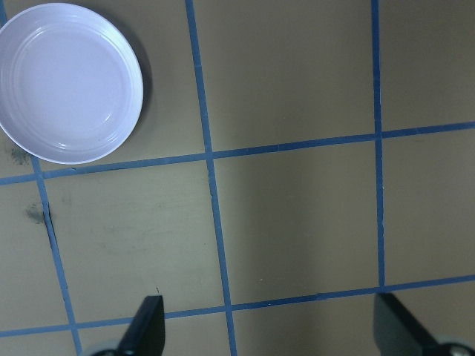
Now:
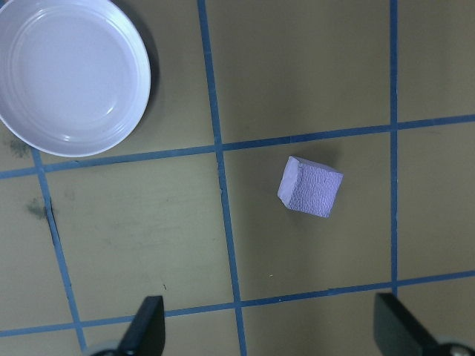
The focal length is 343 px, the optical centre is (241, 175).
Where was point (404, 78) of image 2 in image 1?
[388, 89]
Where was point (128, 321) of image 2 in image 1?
[123, 323]
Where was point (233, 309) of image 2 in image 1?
[224, 313]
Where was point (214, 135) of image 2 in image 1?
[204, 143]
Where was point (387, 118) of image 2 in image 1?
[371, 127]
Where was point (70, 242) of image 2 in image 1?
[67, 246]
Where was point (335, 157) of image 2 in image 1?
[322, 165]
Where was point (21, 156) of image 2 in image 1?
[21, 163]
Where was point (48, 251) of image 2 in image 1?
[46, 255]
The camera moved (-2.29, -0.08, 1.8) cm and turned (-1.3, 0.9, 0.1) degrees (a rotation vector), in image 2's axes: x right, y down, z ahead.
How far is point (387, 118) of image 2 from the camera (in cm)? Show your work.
Match in image 1: (371, 127)
Lens distortion: small
Corrected for the turn = (371, 127) rotated by (1.3, -0.9, -0.1) degrees = (365, 119)
Disparity in x = 365 - 387 = -22 px
Pixels from centre = 365 - 241 = 124 px
Depth = (focal length * move right - pixels from centre * move ahead) / disparity = (343 * (-2.29) - 124 * 1.8) / (-22) = (-785.47 - 223.2) / (-22) = -1008.67 / (-22) = 45.8 cm
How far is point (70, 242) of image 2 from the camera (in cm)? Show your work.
Match in image 1: (67, 246)
Lens distortion: small
Corrected for the turn = (67, 246) rotated by (1.3, -0.9, -0.1) degrees = (61, 239)
Disparity in x = 61 - 70 = -9 px, too small to triangulate
Depth by eye ~ 48.3 cm
